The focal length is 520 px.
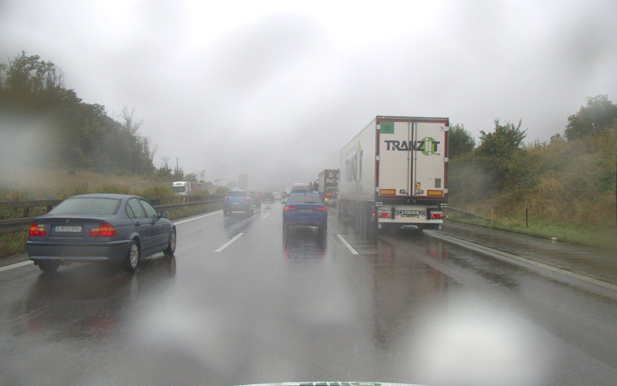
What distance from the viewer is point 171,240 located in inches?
482

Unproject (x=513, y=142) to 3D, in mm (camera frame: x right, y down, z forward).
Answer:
(14204, -3193, 36865)

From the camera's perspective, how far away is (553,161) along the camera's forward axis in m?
32.0

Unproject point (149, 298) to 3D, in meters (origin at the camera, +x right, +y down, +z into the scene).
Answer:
(-2.36, 1.49, 7.46)

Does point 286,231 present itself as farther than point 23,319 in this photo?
Yes

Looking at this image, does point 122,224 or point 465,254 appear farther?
point 465,254

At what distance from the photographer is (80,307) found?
8436 mm

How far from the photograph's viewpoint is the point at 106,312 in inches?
339

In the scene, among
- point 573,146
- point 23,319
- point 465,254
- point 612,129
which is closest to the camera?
point 23,319

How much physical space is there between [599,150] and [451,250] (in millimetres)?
16701

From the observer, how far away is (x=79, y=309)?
8.46 metres

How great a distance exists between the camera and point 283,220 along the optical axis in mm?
19355

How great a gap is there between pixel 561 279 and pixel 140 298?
24.2ft

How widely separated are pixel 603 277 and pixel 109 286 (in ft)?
29.0

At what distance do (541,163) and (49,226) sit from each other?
101 feet

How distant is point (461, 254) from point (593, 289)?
9.33 metres

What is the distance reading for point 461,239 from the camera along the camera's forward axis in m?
17.8

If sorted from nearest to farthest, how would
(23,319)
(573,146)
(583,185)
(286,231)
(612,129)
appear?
(23,319)
(286,231)
(583,185)
(612,129)
(573,146)

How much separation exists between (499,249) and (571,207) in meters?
12.6

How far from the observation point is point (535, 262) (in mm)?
11552

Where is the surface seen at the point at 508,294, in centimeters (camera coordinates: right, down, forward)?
(300, 153, 798)

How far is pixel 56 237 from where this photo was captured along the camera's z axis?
28.1 ft
